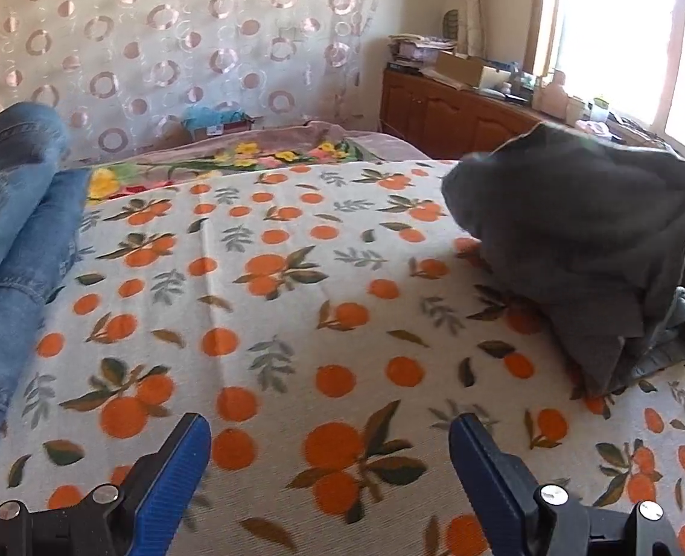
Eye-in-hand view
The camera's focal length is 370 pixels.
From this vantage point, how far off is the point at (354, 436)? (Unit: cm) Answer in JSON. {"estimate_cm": 13.8}
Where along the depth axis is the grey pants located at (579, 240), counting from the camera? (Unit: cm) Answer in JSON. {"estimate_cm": 16.1}
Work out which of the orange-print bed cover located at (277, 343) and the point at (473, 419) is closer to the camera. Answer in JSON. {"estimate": "point at (473, 419)"}
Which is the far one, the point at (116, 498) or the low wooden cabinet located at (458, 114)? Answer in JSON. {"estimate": "low wooden cabinet located at (458, 114)"}
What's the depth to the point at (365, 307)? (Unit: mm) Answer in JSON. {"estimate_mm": 200}
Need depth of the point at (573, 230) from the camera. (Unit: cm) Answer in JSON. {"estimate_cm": 16.1}
